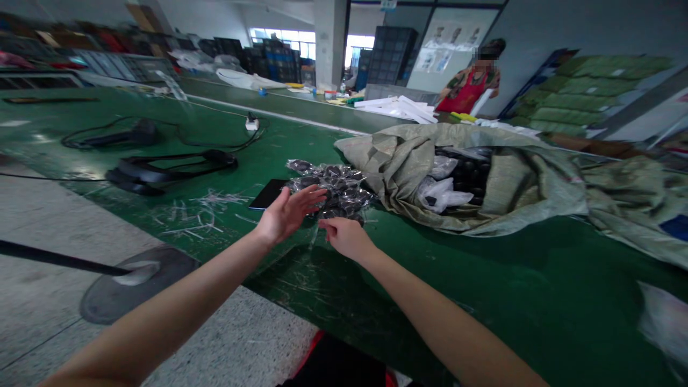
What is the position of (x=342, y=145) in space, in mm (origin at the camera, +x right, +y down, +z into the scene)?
(-27, -296, 740)

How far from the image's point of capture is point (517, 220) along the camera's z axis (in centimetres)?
39.0

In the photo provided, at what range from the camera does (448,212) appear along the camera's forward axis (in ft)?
1.577

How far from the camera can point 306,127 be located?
3.414 feet

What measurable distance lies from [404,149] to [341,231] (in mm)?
409

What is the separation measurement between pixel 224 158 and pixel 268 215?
455 millimetres

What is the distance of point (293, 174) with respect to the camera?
2.071ft

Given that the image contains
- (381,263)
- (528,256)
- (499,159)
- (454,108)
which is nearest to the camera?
(381,263)

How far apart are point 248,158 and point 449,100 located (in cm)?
236.9

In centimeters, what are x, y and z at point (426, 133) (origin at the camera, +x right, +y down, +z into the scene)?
(31.0, -33.2, 67.0)

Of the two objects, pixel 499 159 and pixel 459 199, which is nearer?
pixel 459 199

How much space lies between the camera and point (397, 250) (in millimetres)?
389

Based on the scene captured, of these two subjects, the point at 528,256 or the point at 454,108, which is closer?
the point at 528,256

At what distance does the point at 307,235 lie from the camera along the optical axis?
1.296 feet

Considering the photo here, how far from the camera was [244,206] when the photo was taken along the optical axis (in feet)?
1.475

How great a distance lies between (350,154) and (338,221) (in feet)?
1.462

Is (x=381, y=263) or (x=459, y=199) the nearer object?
(x=381, y=263)

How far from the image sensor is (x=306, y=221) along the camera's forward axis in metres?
0.424

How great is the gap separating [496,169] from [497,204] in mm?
174

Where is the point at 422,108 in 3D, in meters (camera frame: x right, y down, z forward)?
(0.564, -0.888, 1.275)

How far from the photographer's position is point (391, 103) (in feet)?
4.460

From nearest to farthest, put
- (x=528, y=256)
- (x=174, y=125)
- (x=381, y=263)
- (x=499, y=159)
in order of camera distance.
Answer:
(x=381, y=263), (x=528, y=256), (x=499, y=159), (x=174, y=125)

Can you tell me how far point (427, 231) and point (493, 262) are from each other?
0.161 m
